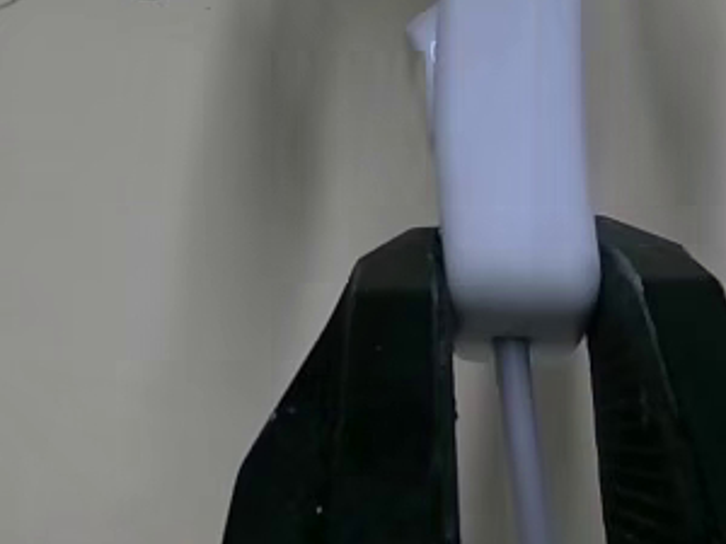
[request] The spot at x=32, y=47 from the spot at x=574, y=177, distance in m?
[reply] 0.152 m
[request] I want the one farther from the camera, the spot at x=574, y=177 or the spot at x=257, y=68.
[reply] the spot at x=257, y=68
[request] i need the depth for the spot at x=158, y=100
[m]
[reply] 0.200 m
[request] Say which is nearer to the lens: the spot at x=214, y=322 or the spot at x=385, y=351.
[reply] the spot at x=385, y=351
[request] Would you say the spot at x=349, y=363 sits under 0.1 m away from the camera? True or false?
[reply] true
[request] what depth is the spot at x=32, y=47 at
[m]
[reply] 0.203 m
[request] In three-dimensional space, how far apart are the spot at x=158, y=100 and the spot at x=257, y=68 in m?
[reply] 0.022 m
